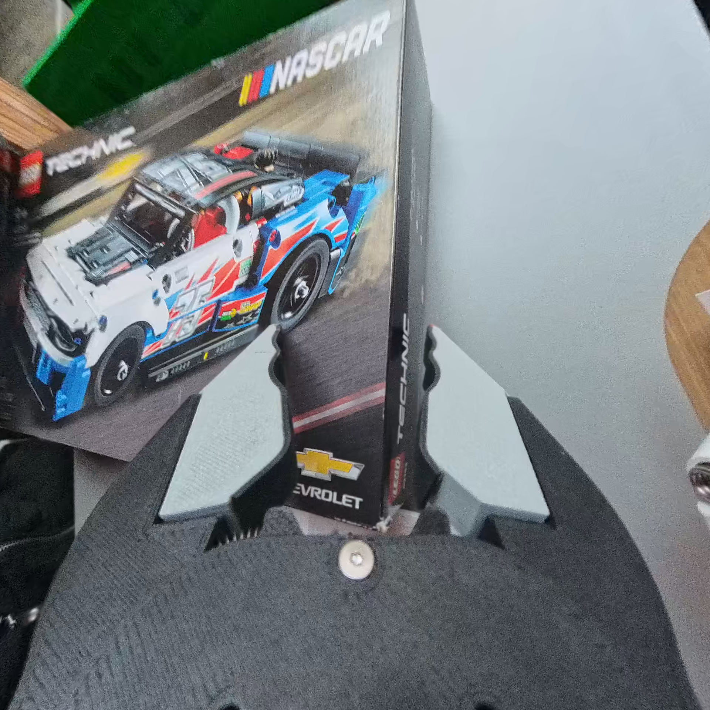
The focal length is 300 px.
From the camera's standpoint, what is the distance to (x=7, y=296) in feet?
0.779

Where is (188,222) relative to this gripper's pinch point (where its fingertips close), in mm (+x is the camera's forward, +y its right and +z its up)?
(20, -96, 63)

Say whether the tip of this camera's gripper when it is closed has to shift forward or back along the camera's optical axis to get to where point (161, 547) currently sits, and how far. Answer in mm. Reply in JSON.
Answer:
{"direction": "back", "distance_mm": 98}

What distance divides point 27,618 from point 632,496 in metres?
0.605

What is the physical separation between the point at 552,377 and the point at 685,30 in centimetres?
19.2

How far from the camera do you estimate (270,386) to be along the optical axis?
0.306 ft

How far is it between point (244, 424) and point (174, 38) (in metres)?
0.334

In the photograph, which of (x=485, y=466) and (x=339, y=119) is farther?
(x=339, y=119)

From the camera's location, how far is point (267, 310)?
0.149m

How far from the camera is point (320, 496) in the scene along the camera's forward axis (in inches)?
5.07

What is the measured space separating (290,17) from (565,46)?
219mm

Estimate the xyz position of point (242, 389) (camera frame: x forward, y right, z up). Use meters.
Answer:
(0.092, -0.035, -0.011)

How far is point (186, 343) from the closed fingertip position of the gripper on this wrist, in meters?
0.096

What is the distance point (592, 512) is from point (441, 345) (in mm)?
68

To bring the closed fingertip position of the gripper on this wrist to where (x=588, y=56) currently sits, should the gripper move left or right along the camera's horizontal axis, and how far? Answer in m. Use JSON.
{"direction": "right", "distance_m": 0.135}

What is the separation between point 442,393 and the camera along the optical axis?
92 millimetres

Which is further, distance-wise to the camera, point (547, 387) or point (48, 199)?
point (48, 199)

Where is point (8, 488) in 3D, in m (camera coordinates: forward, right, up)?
(0.381, -0.443, -0.170)

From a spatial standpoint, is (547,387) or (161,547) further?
(547,387)

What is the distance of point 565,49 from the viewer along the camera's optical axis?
176 millimetres

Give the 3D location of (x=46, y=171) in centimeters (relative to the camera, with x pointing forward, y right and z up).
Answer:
(23.0, -23.8, 14.2)

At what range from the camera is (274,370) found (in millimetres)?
104

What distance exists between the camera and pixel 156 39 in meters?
0.234

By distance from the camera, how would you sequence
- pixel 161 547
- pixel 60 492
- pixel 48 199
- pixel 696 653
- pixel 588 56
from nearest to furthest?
pixel 161 547 → pixel 696 653 → pixel 588 56 → pixel 48 199 → pixel 60 492

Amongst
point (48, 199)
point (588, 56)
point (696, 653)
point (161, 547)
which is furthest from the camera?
point (48, 199)

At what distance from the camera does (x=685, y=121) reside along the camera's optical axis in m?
0.151

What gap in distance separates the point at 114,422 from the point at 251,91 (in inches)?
8.30
